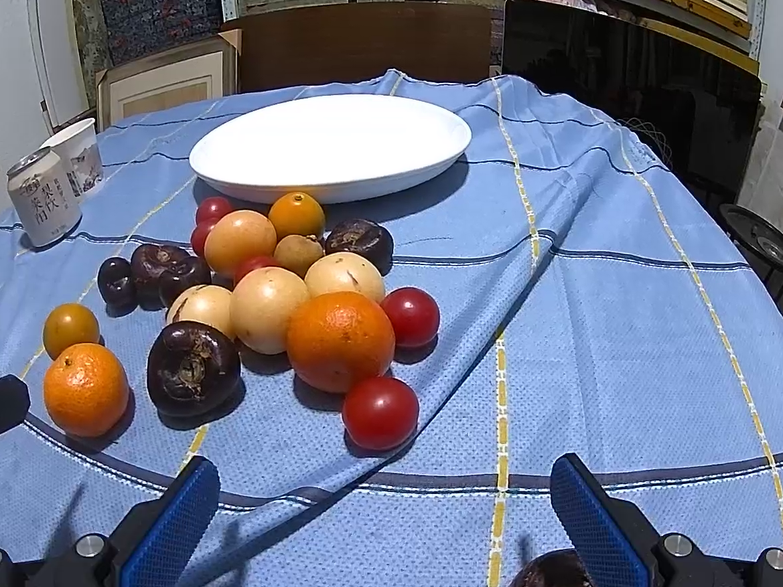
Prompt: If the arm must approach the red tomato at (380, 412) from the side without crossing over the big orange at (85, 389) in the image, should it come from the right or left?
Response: right

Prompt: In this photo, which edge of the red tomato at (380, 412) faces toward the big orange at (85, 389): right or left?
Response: left

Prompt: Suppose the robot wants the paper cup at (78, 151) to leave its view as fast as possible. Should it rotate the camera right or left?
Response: right

